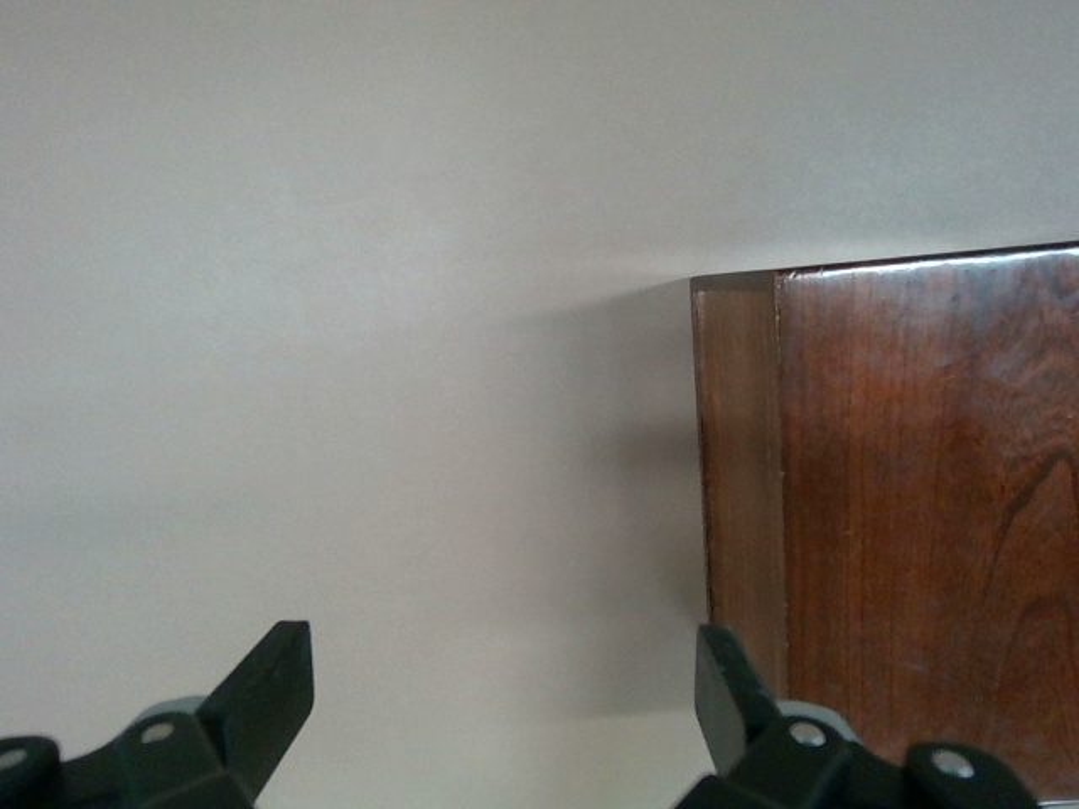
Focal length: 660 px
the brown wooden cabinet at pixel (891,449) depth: 365 mm
